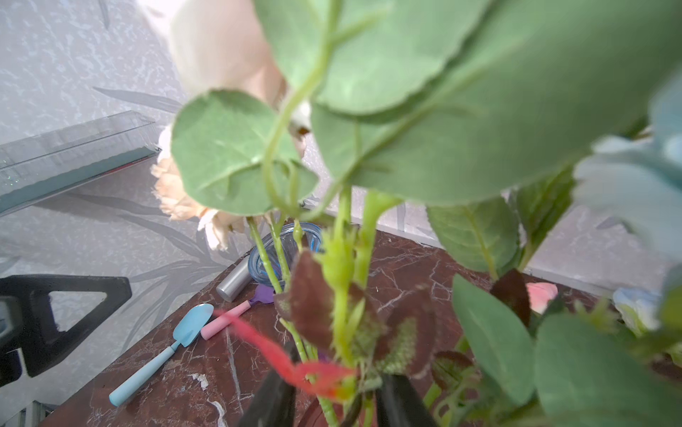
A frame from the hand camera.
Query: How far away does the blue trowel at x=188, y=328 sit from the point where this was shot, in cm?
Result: about 50.8 centimeters
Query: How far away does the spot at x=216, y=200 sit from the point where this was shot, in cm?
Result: about 7.9 centimeters
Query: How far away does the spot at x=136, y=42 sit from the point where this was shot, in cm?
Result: about 48.8 centimeters
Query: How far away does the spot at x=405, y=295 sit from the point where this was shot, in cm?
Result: about 46.5 centimeters
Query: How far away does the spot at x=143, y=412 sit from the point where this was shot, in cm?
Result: about 40.9 centimeters
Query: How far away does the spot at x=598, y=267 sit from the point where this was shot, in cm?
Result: about 39.8 centimeters
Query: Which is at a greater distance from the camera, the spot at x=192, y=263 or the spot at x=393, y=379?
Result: the spot at x=192, y=263
